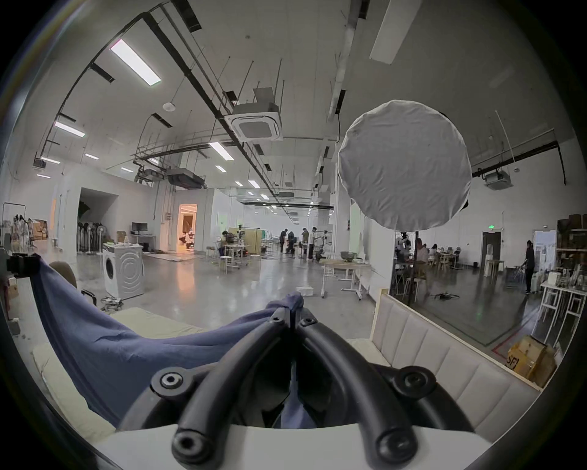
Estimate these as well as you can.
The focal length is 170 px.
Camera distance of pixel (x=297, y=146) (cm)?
684.3 centimetres.
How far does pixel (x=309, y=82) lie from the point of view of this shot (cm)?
345.9 centimetres.
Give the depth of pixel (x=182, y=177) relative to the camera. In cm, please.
588.0 centimetres.
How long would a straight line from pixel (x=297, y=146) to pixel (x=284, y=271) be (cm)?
520.1 centimetres.
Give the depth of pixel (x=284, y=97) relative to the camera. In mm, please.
4143 millimetres.
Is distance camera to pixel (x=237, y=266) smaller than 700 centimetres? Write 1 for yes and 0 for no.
1
